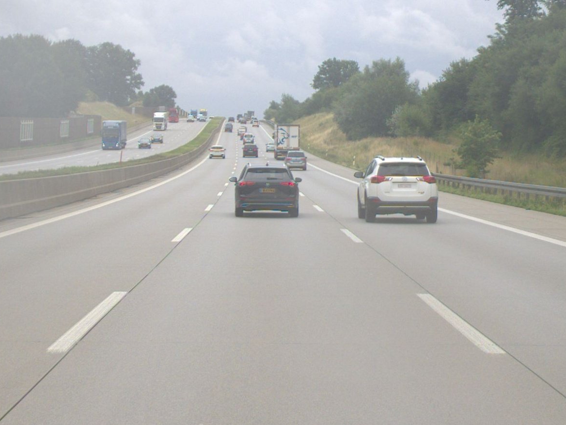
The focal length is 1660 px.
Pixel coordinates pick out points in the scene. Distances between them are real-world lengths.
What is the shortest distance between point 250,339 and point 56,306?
3725 mm

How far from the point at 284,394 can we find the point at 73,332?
13.6ft

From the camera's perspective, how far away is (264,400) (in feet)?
35.2

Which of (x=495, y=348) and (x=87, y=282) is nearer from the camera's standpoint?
(x=495, y=348)

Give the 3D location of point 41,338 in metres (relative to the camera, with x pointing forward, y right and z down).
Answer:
(14.30, -2.08, 1.08)

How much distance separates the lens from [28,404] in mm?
10463

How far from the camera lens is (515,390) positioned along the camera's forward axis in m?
11.3

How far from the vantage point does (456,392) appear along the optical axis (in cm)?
1118

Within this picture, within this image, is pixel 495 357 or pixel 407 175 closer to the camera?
pixel 495 357

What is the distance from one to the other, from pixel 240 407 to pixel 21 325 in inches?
211

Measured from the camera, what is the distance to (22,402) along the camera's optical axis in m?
10.5

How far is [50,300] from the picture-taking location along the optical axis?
17.9 meters

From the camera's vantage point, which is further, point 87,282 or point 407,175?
point 407,175

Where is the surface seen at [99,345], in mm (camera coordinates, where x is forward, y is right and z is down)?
(13506, -1491, 1074)

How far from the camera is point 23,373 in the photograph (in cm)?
1190

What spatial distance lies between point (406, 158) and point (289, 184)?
3757 millimetres

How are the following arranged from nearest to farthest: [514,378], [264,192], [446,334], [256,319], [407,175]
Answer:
[514,378] < [446,334] < [256,319] < [407,175] < [264,192]

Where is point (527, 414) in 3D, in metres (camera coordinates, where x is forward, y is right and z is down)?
(10.24, 1.50, 1.23)

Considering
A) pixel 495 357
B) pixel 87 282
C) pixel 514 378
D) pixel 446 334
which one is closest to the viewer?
pixel 514 378

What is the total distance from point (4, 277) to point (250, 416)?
38.9 ft

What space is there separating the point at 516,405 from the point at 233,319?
5.90m

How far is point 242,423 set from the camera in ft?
32.3

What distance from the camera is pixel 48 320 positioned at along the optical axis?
15.8 meters
